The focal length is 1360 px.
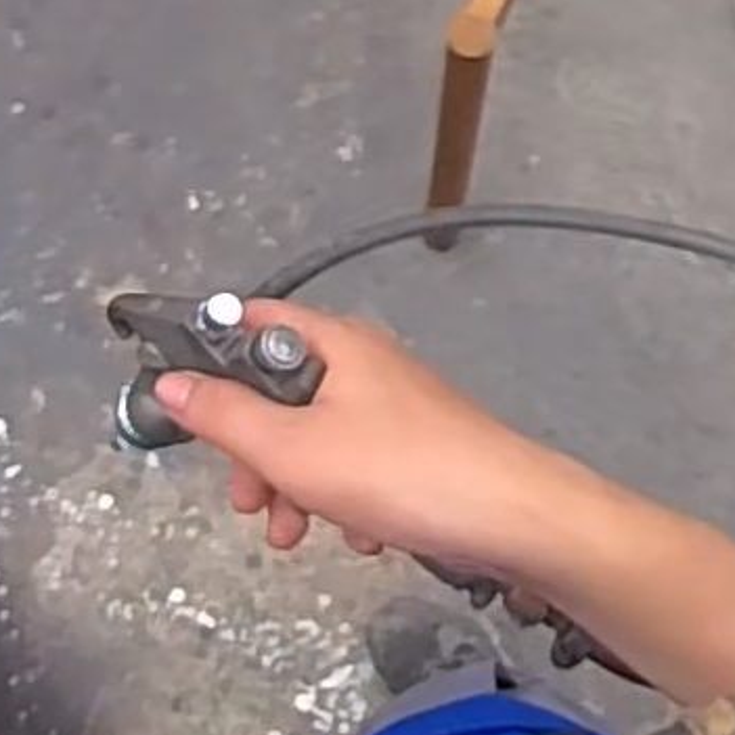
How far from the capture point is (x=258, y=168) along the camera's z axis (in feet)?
5.196

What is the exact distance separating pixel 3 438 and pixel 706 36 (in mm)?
919

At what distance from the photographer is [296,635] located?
1504 mm

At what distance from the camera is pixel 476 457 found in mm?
422

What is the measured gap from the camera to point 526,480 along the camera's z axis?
1.370ft

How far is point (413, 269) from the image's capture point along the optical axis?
5.128ft

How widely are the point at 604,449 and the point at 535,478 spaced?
1.073 metres

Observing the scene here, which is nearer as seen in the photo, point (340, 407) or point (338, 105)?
point (340, 407)

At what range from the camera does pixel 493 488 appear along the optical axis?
41.3cm

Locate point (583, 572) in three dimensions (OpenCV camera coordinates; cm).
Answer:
(6.5, 6.2, 40.8)

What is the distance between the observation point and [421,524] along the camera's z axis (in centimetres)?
41.5

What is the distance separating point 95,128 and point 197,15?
185mm

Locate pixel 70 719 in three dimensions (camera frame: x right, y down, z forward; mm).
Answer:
(-327, 388, 1502)

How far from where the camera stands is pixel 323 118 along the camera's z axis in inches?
62.49

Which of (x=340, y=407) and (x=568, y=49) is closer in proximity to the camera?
(x=340, y=407)

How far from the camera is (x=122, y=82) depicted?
1.628 metres

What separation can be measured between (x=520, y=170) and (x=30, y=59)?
603mm

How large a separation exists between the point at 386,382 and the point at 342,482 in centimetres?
3.7

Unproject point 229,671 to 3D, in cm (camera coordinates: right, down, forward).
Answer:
(-15.2, 33.6, 150.6)

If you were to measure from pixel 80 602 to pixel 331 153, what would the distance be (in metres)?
0.584
